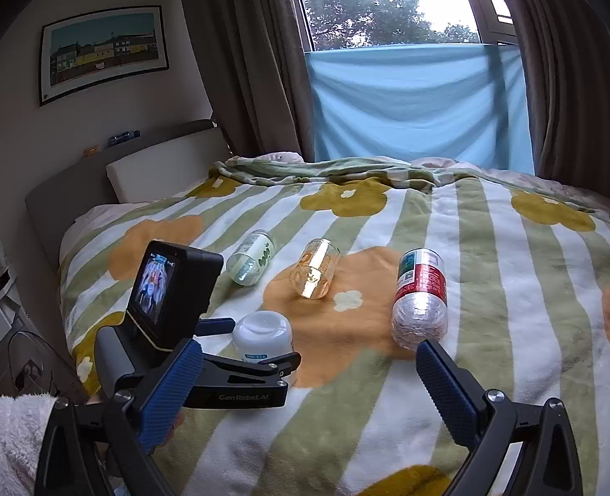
Question: Can you measure the headboard at column 100, row 181 to pixel column 411, row 444? Roughly is fine. Write numbers in words.
Answer: one hundred twenty-four centimetres

Question: Not the pixel distance, the real one: how far is pixel column 467, row 292 from pixel column 331, row 91? Roughly is fine. Write numbers in words.
Answer: one hundred sixteen centimetres

Question: depth from camera for pixel column 356, row 115
Roughly is fine. Write numbers in words.
Answer: one hundred eleven centimetres

Question: distance from camera to the headboard at column 100, row 181? Roughly is fine. Write numbers in words.
Answer: seventy-nine centimetres

Question: How far is pixel column 331, row 91 from where the picture was taken? Roughly is fine. Write numbers in words.
Answer: one hundred ten centimetres

Question: How far back from the lens is pixel column 411, row 444? Roughly is fine. Write numbers in words.
Answer: fifteen centimetres

Question: Pixel column 366, row 419 and pixel column 307, row 426: distance? Roughly is fine. Write numbers in words.
Answer: six centimetres

Question: how much behind pixel column 366, row 419 is pixel column 484, row 310
Roughly is fine. Write numbers in words.
Answer: eight centimetres

